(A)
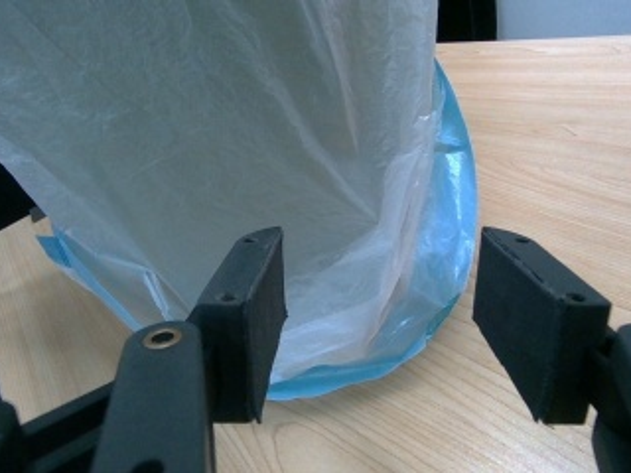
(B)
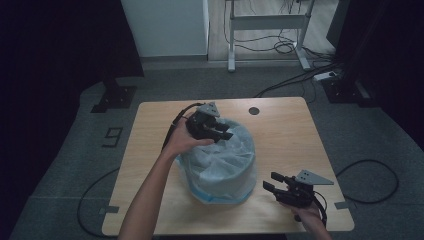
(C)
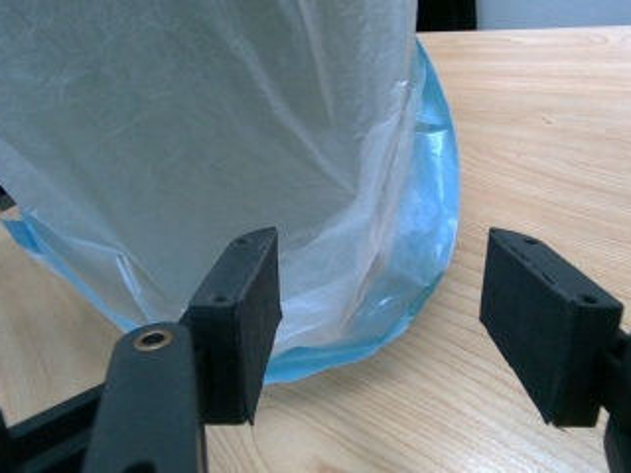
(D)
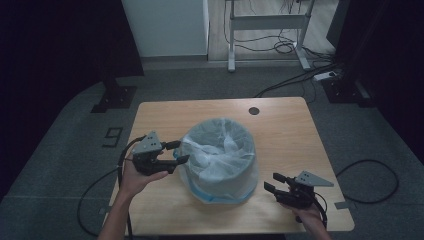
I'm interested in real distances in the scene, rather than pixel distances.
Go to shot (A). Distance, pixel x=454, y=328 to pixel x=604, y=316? ~0.143 metres.
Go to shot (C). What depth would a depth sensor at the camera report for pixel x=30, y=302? ~0.319 metres.
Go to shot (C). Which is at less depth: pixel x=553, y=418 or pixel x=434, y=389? Pixel x=553, y=418.
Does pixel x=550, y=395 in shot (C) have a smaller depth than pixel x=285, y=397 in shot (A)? Yes.
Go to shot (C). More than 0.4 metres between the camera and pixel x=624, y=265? No.
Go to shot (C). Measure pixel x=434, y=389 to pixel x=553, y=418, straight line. ~0.105 metres.
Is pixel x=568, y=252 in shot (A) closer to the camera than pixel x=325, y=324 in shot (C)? No.
